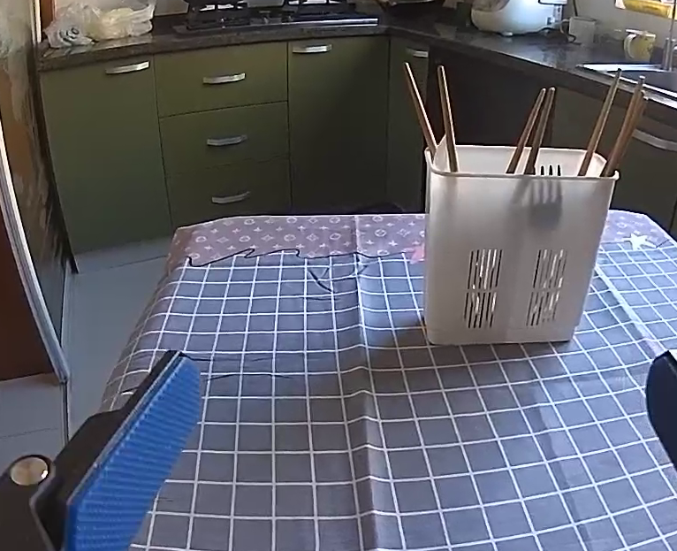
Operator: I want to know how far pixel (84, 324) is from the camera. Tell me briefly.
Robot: Pixel (84, 324) is at a depth of 161.8 cm.
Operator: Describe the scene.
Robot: A table with a grey and white checked cloth and a pink patterned border stands in a kitchen, holding a white container of chopsticks. Green cabinets with a dark countertop and a stove are behind it. Parts of a gripper, one with a blue ridged pad, show at the edges.
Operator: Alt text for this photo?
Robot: A white plastic holder with wooden chopsticks stands on a checked tablecloth in a kitchen.
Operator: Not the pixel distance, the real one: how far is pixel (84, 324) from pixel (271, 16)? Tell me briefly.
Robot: Measured in 3D, the distance from pixel (84, 324) to pixel (271, 16) is 127.3 cm.
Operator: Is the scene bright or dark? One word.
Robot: Bright
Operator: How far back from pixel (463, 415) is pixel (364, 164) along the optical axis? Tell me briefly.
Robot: Seen from the camera, pixel (364, 164) lies further off than pixel (463, 415) by about 171.1 cm.
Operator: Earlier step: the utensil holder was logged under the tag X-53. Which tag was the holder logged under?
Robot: Tag X-53
